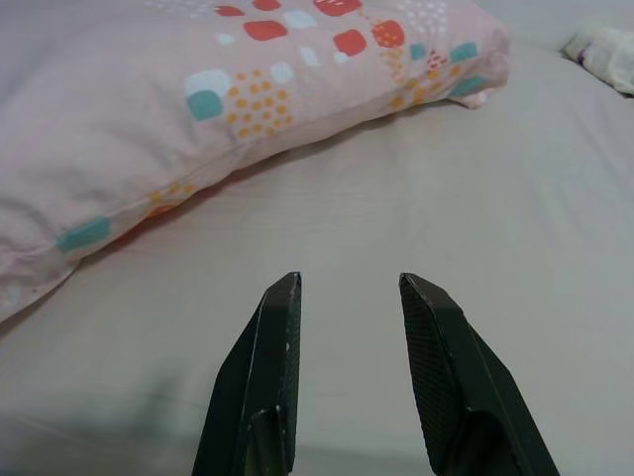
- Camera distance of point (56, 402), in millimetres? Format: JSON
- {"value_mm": 256}
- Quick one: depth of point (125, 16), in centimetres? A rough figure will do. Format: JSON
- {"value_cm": 31}
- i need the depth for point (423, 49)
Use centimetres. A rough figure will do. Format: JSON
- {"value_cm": 39}
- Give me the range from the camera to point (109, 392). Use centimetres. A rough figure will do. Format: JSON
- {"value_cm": 26}
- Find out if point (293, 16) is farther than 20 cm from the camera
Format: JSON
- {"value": true}
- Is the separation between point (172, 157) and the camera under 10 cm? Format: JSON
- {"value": false}
